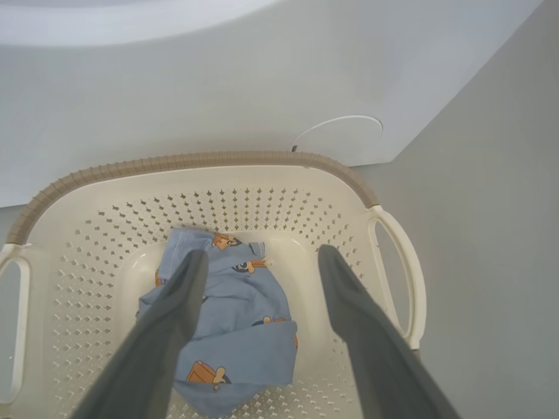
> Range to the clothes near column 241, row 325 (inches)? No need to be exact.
11 in
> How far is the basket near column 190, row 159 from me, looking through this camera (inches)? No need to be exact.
9 in
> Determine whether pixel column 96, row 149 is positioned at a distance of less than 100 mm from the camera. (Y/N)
N
